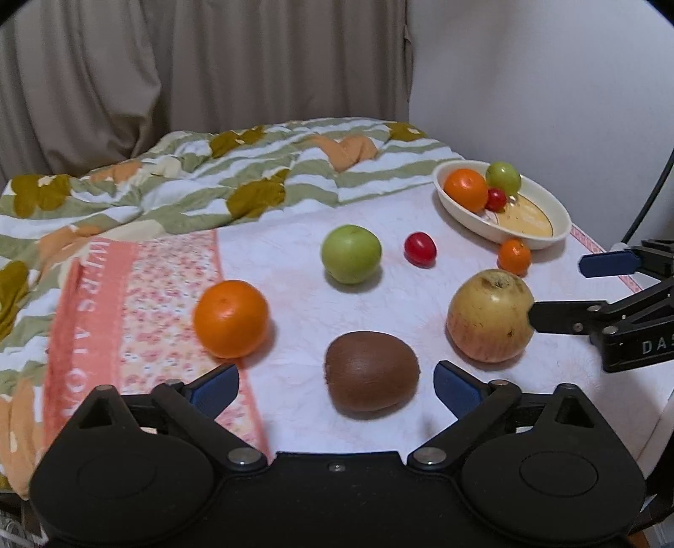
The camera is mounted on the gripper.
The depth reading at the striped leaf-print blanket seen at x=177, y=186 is 73.7 centimetres.
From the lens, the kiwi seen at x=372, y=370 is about 18.4 centimetres away.
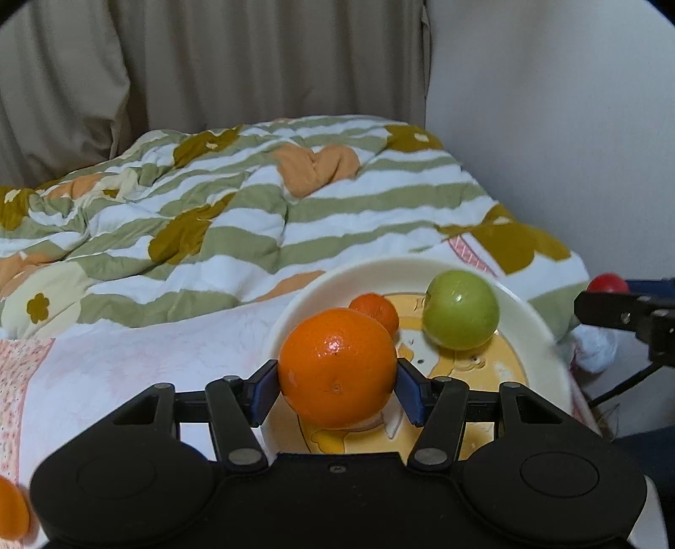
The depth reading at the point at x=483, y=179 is 88.7 centimetres.
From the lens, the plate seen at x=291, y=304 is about 20.6 centimetres away.
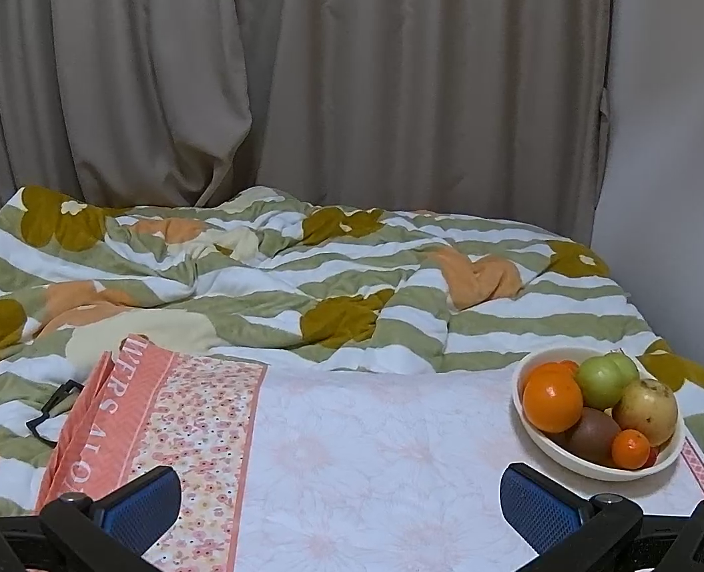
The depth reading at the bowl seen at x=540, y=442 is 41.9 centimetres.
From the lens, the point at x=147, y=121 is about 133.7 centimetres away.
